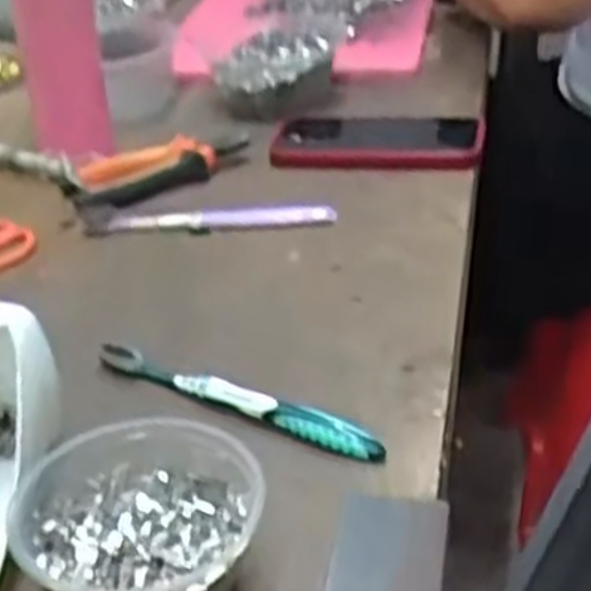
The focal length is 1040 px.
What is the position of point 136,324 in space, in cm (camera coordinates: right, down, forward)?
(-10.5, 1.9, 67.8)

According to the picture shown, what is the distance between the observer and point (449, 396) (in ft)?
1.878

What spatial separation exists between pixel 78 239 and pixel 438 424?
0.331 metres

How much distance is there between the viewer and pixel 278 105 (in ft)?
3.018

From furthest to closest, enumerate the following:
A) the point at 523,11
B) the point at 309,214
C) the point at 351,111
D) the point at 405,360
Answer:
the point at 523,11 → the point at 351,111 → the point at 309,214 → the point at 405,360

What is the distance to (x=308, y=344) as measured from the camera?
2.001 feet

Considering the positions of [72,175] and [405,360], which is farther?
[72,175]

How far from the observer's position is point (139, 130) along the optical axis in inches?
38.16

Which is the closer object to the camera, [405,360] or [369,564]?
[369,564]

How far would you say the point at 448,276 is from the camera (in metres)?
0.676

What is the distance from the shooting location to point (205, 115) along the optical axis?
3.091 feet

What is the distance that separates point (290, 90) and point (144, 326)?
1.055 ft

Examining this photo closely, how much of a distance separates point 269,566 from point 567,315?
886 millimetres

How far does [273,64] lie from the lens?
0.928 metres

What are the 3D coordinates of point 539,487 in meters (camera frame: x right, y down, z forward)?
(0.321, 0.253, 1.370)

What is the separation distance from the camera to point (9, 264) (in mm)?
727

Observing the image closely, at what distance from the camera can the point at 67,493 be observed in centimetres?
46.2

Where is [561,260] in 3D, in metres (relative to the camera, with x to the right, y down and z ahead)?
(0.308, -0.040, 1.215)

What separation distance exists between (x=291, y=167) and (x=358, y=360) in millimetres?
279

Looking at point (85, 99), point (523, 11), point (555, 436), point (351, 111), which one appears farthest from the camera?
point (555, 436)

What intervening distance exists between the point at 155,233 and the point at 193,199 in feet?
0.159

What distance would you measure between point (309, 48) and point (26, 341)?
0.516 metres
